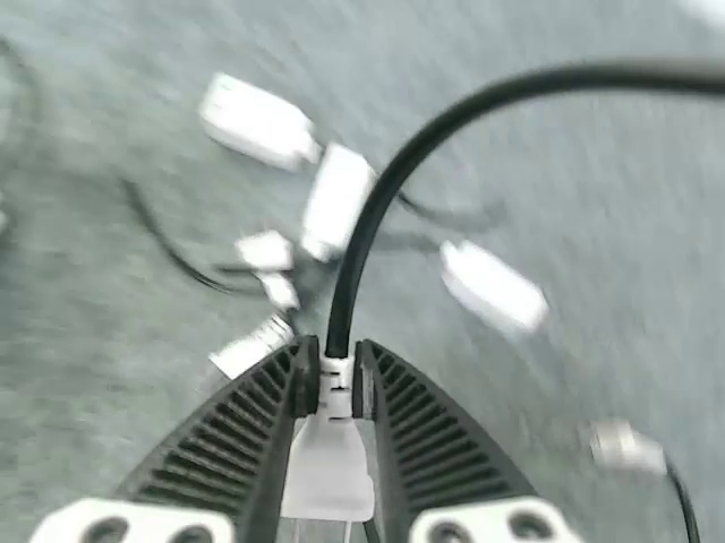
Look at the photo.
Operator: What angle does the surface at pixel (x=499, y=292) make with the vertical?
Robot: about 81 deg
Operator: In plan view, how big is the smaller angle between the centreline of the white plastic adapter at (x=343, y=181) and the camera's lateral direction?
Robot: about 73 deg
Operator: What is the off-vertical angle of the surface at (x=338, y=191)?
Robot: about 85 deg
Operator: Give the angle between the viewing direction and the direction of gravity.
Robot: about 20 deg
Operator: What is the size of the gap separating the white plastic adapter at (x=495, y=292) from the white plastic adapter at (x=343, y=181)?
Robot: about 2 inches
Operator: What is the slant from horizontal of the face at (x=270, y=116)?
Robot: about 2 deg
